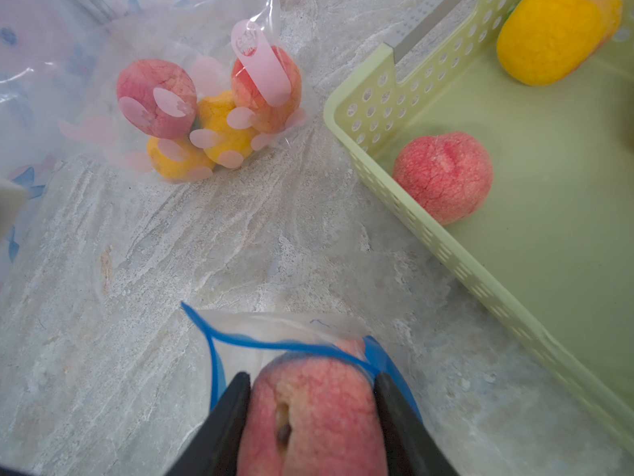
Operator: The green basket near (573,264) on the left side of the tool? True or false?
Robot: False.
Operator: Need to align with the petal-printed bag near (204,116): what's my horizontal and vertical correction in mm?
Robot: Left: 94 mm / up: 68 mm.
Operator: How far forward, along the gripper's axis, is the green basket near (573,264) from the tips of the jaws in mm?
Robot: Roughly 103 mm.
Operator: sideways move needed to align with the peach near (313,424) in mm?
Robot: Left: 1 mm.
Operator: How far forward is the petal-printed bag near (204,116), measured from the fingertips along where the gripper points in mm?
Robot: Roughly 179 mm.
